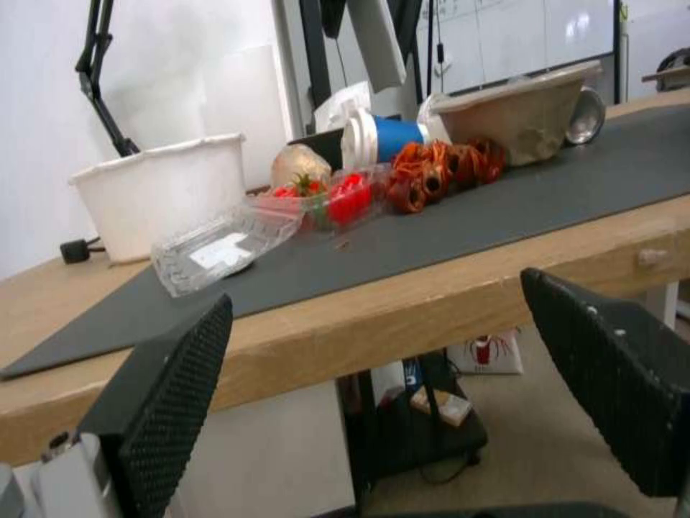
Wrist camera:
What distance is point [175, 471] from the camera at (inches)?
Point [175, 471] sits about 3 in away.
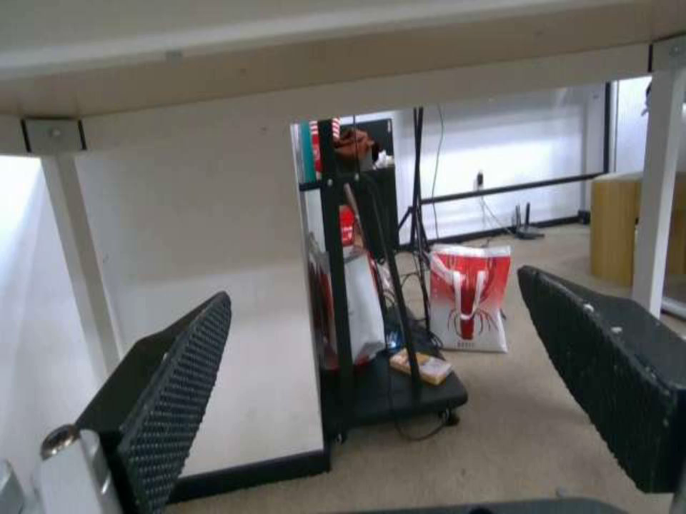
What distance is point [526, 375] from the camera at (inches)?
Point [526, 375] sits about 48 in away.
